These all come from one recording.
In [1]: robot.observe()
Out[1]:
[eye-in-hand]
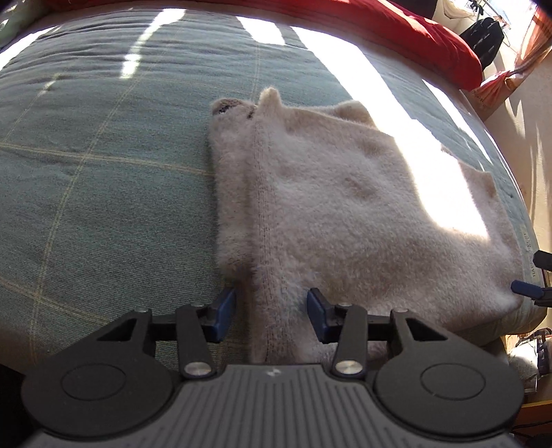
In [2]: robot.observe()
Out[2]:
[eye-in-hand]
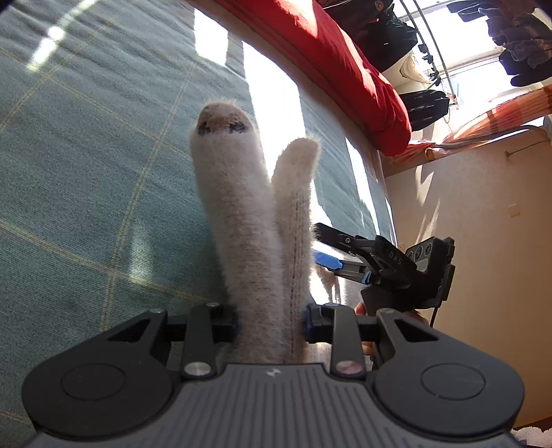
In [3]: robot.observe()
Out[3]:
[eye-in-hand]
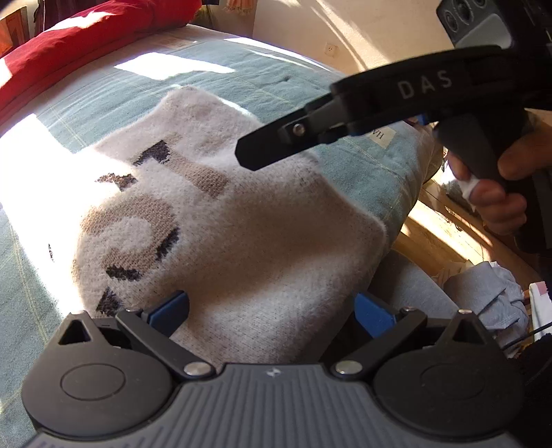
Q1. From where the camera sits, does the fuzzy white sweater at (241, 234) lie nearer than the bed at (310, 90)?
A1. yes

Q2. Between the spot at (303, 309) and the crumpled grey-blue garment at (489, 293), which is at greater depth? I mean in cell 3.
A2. the crumpled grey-blue garment at (489, 293)

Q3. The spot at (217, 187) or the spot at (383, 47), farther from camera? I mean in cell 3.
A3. the spot at (383, 47)

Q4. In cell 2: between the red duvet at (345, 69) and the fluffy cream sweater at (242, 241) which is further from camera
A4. the red duvet

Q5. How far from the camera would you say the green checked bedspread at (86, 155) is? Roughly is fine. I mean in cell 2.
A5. 18 centimeters

